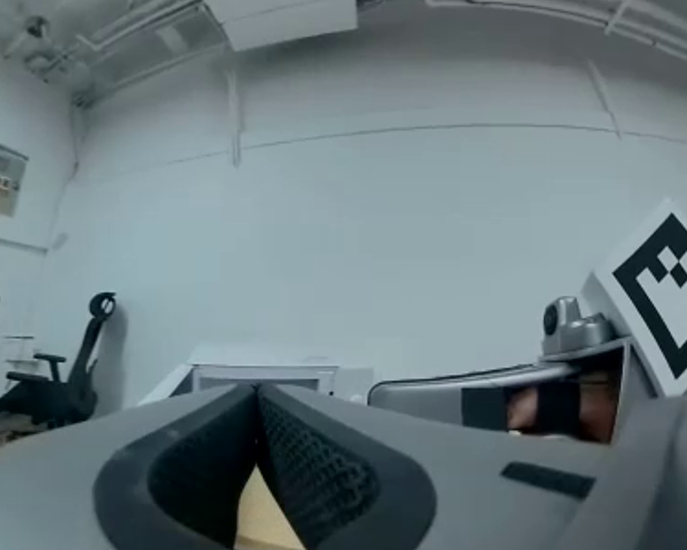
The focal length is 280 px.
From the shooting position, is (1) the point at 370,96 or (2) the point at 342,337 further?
(1) the point at 370,96

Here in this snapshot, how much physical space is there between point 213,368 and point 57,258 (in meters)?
2.477

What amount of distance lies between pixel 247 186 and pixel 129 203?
103.6 cm

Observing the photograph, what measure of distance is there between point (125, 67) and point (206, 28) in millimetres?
885

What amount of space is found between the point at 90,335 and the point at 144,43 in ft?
8.168

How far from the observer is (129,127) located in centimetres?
178.3

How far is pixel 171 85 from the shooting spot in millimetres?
1820

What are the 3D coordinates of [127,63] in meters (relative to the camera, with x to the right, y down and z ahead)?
(-1.870, -2.004, 1.622)

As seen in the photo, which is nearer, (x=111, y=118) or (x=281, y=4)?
(x=281, y=4)

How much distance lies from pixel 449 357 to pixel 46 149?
11.658ft

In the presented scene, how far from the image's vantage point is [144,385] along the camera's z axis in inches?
59.95

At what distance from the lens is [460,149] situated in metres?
1.651

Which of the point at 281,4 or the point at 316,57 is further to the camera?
the point at 316,57

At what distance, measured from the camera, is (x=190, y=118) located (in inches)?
69.25

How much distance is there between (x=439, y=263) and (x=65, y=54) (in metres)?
3.315

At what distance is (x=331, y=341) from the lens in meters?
1.545

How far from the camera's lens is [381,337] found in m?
1.542

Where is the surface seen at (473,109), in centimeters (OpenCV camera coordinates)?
(90.9, -103.8, 168.3)

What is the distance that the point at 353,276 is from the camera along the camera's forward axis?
1.583m

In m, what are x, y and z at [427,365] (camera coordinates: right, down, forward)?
(0.455, 0.475, 1.519)

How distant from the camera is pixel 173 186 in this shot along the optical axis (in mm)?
1691
